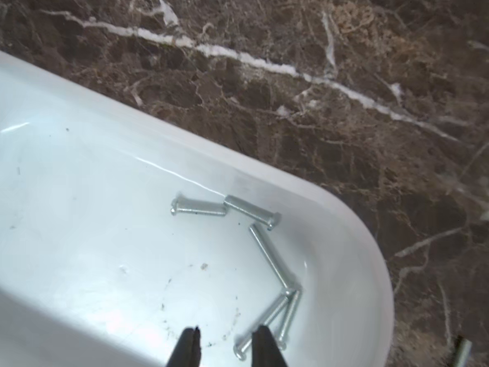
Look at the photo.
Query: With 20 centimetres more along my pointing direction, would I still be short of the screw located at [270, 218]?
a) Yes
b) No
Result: b
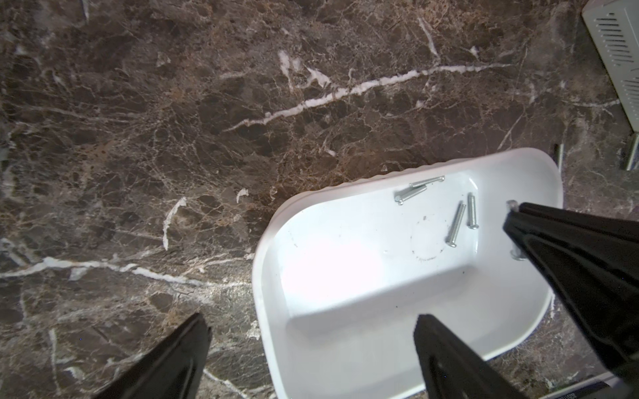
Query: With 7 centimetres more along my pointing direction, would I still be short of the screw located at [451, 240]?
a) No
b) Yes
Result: b
